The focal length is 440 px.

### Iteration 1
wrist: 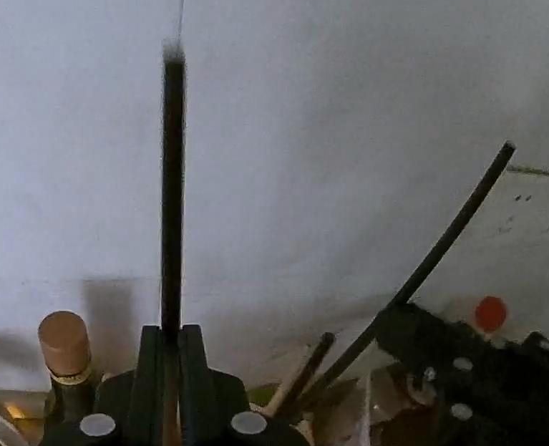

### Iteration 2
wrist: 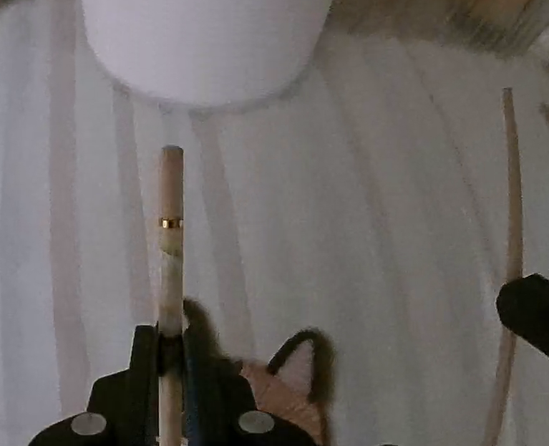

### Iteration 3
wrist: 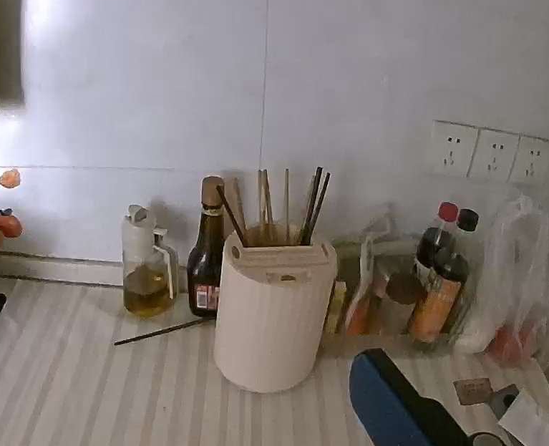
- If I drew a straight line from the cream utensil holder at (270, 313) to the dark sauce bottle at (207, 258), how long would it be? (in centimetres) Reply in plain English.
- I get 17.1 centimetres.
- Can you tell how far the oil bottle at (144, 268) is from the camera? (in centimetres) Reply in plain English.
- 63.5 centimetres, roughly.
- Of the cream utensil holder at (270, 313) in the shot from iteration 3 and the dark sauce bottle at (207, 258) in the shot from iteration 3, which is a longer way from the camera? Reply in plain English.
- The dark sauce bottle is farther.
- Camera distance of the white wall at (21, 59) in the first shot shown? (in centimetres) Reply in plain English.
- Close to 16.8 centimetres.
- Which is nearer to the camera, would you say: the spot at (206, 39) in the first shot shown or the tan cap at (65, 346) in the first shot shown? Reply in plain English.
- Going with the spot at (206, 39) in the first shot shown.
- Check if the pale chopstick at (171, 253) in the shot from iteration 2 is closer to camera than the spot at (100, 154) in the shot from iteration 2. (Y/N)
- Y
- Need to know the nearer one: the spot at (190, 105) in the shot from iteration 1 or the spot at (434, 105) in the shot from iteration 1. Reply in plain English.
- The spot at (190, 105) in the shot from iteration 1 is closer to the camera.
